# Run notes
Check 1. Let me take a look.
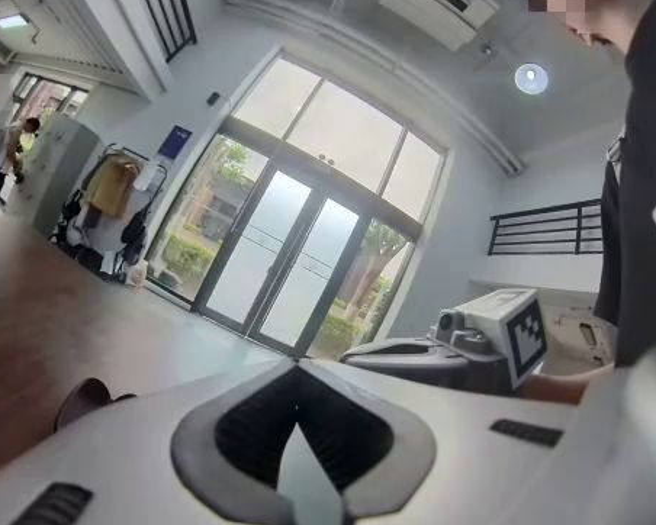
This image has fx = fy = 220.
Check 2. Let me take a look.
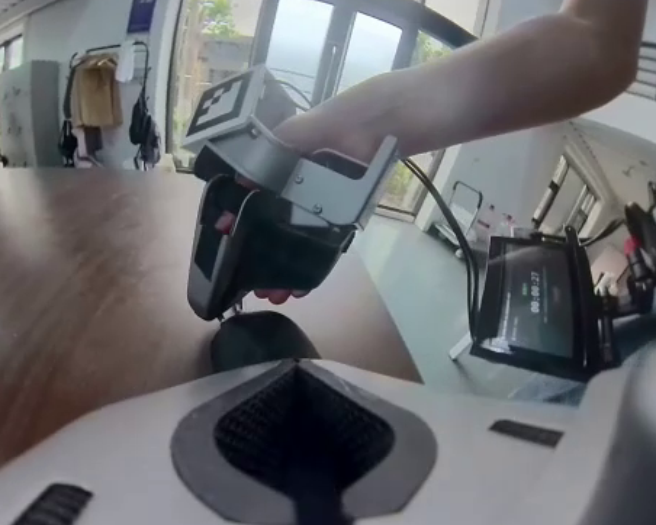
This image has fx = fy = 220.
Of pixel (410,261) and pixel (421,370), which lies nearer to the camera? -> pixel (421,370)
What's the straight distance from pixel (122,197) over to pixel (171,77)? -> 2.76 meters
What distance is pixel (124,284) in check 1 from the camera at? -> 2.11 meters
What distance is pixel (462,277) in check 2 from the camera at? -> 2.27 meters
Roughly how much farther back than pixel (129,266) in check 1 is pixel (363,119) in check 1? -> 1.25 meters
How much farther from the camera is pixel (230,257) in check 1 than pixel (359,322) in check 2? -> 2.60 meters
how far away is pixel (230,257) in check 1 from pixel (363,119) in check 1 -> 3.16 meters
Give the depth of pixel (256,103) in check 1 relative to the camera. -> 2.92 meters
